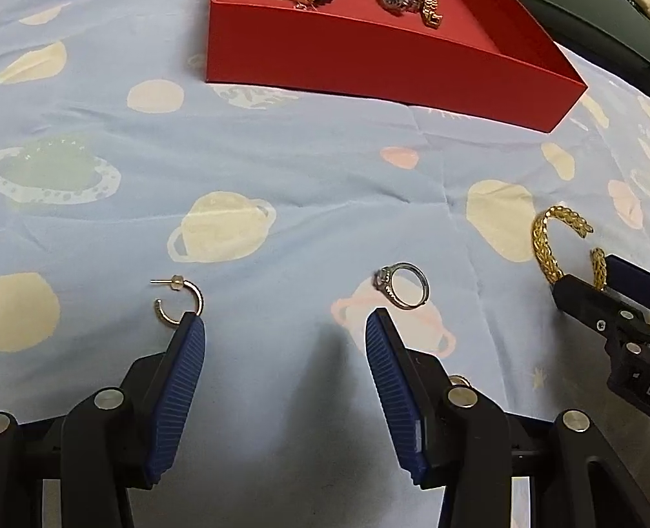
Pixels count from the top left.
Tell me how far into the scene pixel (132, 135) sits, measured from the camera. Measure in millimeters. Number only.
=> 162
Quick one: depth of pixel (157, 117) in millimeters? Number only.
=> 170
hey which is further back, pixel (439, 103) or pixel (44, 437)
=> pixel (439, 103)
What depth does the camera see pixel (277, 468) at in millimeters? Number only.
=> 122
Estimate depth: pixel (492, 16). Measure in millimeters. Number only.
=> 287
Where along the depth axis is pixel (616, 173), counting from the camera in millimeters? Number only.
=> 261
